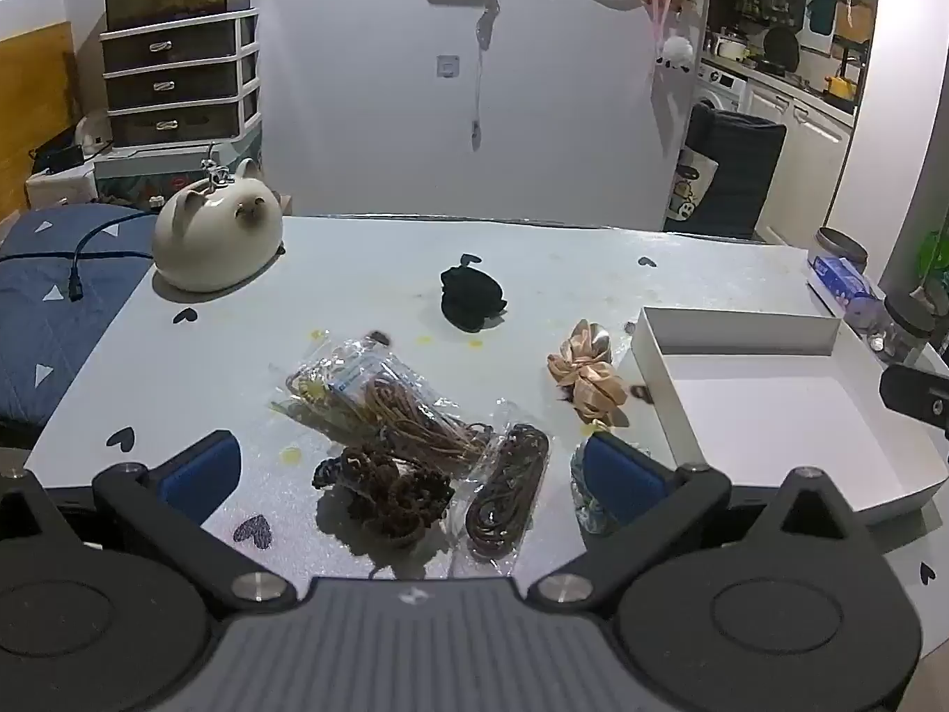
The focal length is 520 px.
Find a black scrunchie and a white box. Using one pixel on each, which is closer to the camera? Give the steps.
Black scrunchie: at (473, 295), depth ≈ 54.7 cm
White box: at (755, 396), depth ≈ 45.9 cm
Comparison: 45.9 < 54.7
Answer: white box
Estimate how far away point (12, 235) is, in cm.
80.7
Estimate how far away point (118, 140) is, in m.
1.02
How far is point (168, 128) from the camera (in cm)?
101.5
